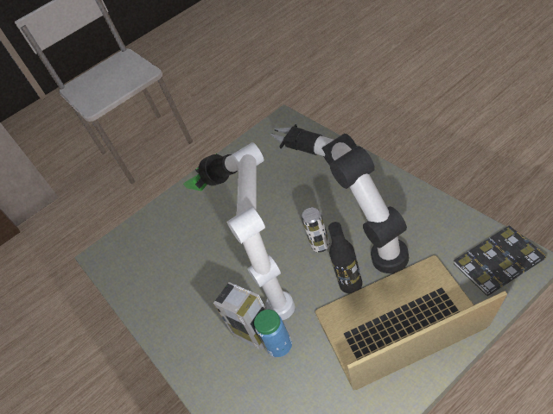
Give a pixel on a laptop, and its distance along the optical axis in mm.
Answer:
(400, 317), 1342 mm

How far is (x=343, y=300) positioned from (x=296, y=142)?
0.51 m

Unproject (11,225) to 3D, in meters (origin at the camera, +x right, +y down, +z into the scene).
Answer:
(-1.359, 0.095, 2.915)

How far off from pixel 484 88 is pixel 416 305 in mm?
1795

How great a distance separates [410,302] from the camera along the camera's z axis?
1.36 meters

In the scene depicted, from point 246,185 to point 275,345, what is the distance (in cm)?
38.2

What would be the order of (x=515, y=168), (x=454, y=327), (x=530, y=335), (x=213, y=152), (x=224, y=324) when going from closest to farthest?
(x=454, y=327) → (x=224, y=324) → (x=530, y=335) → (x=515, y=168) → (x=213, y=152)

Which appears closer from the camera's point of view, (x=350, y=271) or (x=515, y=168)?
(x=350, y=271)

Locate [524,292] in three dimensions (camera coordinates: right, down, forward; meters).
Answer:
(0.576, 0.199, 1.318)

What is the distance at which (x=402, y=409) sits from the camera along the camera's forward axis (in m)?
1.21

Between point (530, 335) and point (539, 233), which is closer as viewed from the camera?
point (530, 335)

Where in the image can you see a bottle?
(344,260)

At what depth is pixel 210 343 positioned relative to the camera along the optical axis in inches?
56.85

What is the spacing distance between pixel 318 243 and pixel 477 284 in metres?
0.41

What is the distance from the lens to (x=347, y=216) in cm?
161.1

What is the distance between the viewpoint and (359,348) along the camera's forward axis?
1.32 metres

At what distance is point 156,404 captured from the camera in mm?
2097

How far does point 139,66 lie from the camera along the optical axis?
2.87m

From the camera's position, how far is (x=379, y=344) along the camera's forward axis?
1.31 metres
